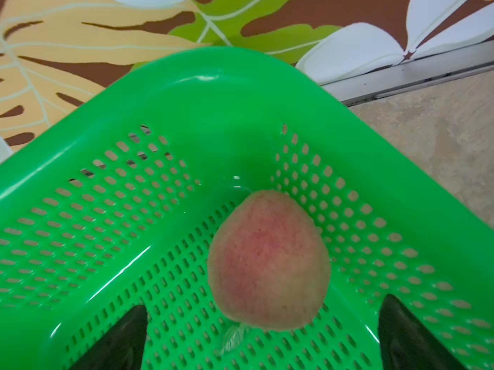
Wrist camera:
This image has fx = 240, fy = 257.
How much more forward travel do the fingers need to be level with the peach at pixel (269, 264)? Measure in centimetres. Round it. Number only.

2

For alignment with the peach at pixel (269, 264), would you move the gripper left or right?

right

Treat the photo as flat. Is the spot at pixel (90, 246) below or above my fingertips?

above

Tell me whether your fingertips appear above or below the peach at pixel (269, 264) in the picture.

below

